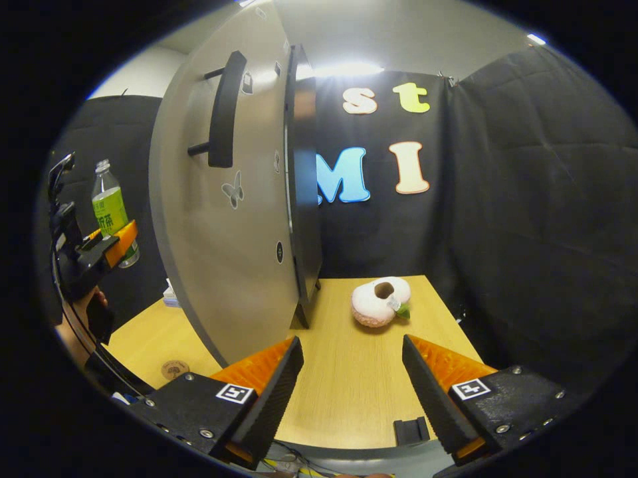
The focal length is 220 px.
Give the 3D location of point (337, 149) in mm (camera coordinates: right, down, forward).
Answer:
(75, -468, 897)

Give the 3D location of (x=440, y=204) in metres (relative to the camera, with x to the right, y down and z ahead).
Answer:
(0.537, -0.182, 0.820)

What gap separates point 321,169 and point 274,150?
0.61 metres

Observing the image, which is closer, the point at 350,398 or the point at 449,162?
the point at 350,398

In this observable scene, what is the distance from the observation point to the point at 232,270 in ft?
0.67

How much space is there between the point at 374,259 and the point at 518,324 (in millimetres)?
696

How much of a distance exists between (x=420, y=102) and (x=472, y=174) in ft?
1.75

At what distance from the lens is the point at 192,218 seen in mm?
142

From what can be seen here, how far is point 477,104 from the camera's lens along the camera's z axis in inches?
21.26

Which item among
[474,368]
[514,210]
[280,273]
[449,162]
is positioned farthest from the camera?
[449,162]

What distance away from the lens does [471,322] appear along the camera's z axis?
26.88 inches

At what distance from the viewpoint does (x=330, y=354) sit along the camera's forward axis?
41.8 centimetres

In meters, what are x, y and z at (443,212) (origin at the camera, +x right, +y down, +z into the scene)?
(0.551, -0.138, 0.822)

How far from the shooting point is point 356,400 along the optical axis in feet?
0.91

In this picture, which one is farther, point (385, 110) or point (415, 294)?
point (385, 110)

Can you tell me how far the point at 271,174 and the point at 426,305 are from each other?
59.2 centimetres

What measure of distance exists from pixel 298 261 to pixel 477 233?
2.319 feet

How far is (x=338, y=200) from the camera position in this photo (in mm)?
918

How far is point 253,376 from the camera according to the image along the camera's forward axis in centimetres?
8.8

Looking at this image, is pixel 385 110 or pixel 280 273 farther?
pixel 385 110

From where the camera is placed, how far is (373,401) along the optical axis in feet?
0.87

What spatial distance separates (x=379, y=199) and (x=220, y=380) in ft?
2.99

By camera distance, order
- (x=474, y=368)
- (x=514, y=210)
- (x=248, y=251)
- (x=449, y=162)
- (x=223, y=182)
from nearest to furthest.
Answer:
(x=474, y=368) → (x=223, y=182) → (x=248, y=251) → (x=514, y=210) → (x=449, y=162)
